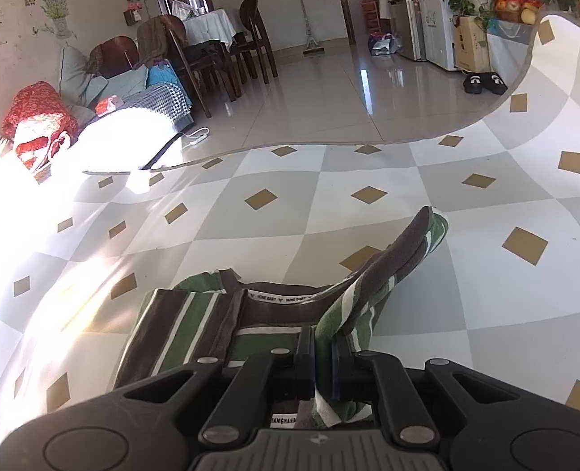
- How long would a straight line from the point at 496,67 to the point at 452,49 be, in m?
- 0.442 meters
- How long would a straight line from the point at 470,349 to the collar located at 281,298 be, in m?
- 0.177 meters
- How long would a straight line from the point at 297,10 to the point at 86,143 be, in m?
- 3.851 meters
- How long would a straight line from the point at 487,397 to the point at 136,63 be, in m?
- 2.436 meters
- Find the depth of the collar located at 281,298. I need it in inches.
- 12.3 inches
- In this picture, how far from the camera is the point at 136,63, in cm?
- 186.7 centimeters
